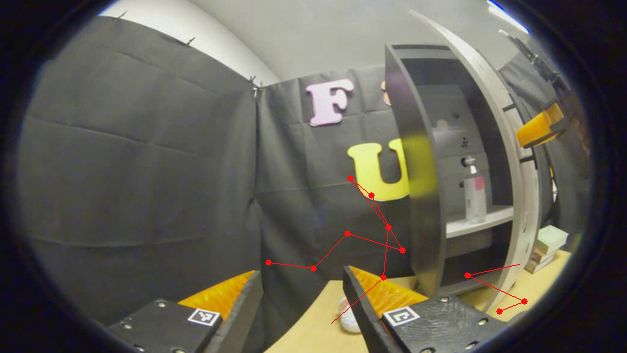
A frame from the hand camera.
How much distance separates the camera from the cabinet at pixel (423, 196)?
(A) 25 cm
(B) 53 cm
(B) 53 cm
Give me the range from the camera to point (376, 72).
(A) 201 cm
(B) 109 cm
(B) 109 cm
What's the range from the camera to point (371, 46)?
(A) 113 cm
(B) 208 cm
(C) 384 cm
(B) 208 cm
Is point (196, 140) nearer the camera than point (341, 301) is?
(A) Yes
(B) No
(B) No
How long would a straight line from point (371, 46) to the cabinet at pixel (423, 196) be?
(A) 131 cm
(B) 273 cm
(B) 273 cm
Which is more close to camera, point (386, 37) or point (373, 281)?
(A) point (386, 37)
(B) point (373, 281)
(B) point (373, 281)
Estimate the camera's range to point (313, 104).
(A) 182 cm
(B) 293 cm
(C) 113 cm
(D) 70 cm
(C) 113 cm
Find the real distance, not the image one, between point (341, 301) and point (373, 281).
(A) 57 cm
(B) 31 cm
(A) 57 cm
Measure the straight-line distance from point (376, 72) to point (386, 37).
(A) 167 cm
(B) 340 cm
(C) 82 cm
(A) 167 cm
